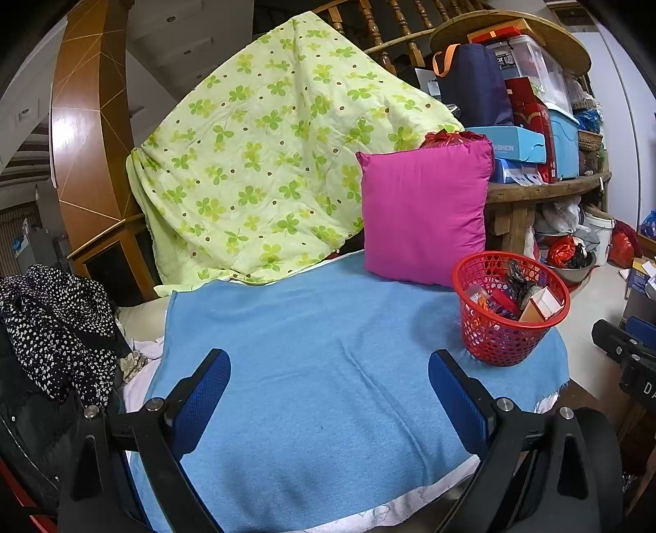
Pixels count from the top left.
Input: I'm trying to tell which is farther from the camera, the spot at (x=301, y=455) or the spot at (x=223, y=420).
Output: the spot at (x=223, y=420)
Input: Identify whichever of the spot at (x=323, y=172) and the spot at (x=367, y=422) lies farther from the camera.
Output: the spot at (x=323, y=172)
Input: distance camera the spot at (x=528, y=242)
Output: 729 mm
